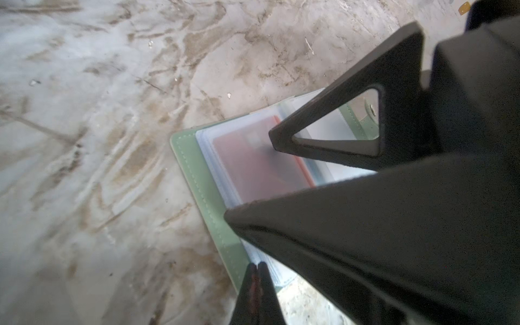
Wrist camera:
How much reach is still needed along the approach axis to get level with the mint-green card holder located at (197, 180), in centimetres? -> Around 3.5 centimetres.
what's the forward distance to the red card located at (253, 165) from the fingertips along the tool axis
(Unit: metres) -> Around 0.045 metres.
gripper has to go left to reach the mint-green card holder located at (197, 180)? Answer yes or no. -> Yes.
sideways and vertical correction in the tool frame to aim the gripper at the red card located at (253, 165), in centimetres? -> Left: 0.1 centimetres, up: 3.8 centimetres.
